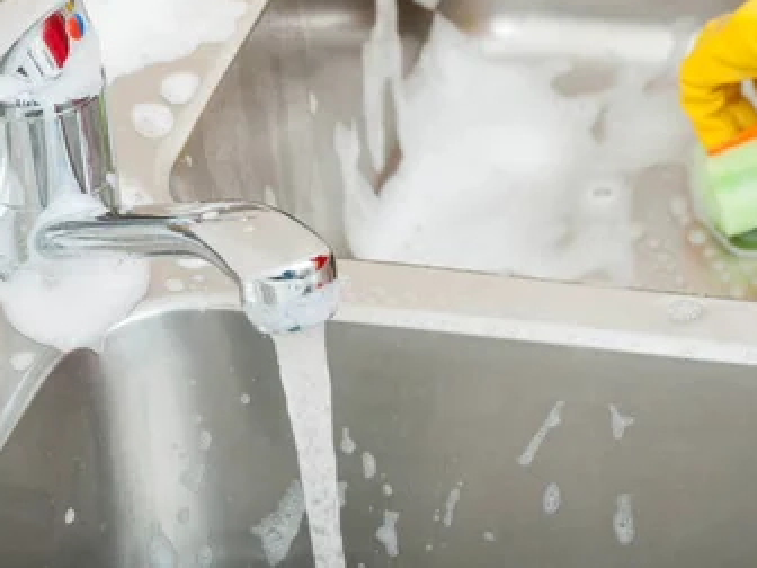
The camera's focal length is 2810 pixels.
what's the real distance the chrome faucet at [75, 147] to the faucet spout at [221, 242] 8.6 centimetres
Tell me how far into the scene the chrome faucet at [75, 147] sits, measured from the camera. 103.1 centimetres
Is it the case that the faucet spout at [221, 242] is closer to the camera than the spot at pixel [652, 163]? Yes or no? Yes
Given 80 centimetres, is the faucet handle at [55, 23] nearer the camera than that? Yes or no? No
